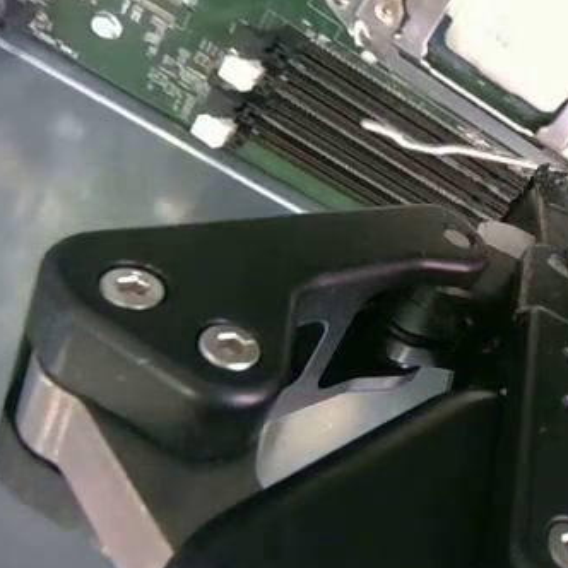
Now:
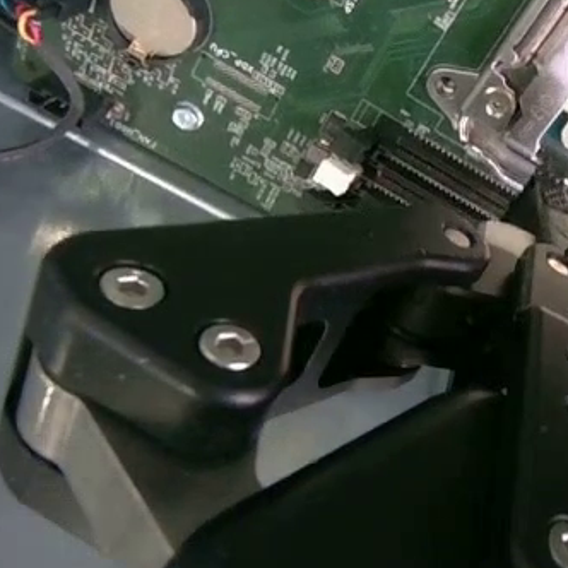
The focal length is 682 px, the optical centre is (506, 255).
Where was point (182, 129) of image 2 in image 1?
[101, 38]
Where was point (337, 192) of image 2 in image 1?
[242, 89]
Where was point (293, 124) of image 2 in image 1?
[205, 33]
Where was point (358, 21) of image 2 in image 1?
out of view
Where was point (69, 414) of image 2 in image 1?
on the gripper
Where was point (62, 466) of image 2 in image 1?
on the gripper
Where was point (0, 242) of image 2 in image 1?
out of view
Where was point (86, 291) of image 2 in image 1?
on the gripper
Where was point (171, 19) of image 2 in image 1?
out of view
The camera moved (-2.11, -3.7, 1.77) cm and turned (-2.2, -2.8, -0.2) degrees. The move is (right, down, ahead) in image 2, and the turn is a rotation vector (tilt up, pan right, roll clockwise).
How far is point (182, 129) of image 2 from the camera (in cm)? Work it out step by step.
Same point in image 1: (101, 38)
Lens distortion: too large to triangulate
Depth by eye ≈ 18.0 cm
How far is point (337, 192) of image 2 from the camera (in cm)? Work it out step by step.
Same point in image 1: (242, 89)
Lens distortion: small
Corrected for the turn = (242, 89) rotated by (2.2, 2.8, 0.2) degrees = (278, 63)
Parallax in y = 63 − 192 = -129 px
Pixels from centre = 63 − 255 = -192 px
Depth = (focal length × move down − pixels from centre × move ahead) ÷ parallax = (682 × (-3.7) − (-192) × 1.77) ÷ (-129) = (-2523.4 − (-339.84)) ÷ (-129) = -2183.56 ÷ (-129) = 16.9 cm
